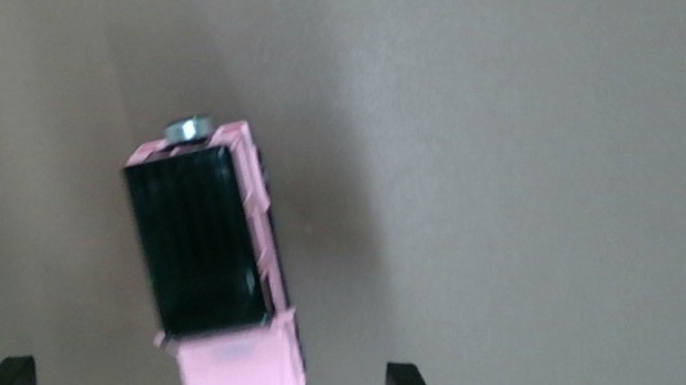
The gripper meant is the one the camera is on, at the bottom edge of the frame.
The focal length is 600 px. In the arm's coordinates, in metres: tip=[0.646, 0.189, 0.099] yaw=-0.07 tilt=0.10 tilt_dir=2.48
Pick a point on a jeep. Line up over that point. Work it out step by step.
Jeep: pixel (207, 252)
Where the gripper would land: (231, 331)
Error right in the image ~ -0.007 m
Error up in the image ~ 0.028 m
Image right, in the arm's axes = (cos(yaw), sin(yaw)) = (cos(-0.07), sin(-0.07)) = (0.998, -0.070)
Image up, in the arm's axes = (-sin(yaw), cos(yaw)) = (0.070, 0.998)
Move = error right * image right + error up * image up = -0.007 * (0.998, -0.070) + 0.028 * (0.070, 0.998) = (-0.005, 0.028) m
Target = tip + move = (0.646, 0.189) + (-0.005, 0.028) = (0.641, 0.217) m
Distance to move = sqrt((-0.005)**2 + 0.028**2) = 0.028 m
Lined up before moving (within 0.02 m)? 0.028 >= 0.02, so no
